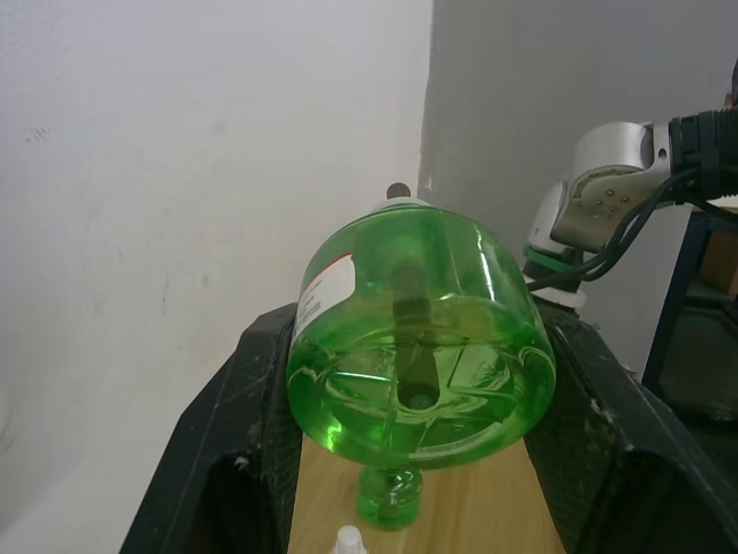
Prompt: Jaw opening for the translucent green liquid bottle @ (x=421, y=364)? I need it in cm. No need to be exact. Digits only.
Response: 4

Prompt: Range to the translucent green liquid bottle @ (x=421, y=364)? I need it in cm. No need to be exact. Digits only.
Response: 7

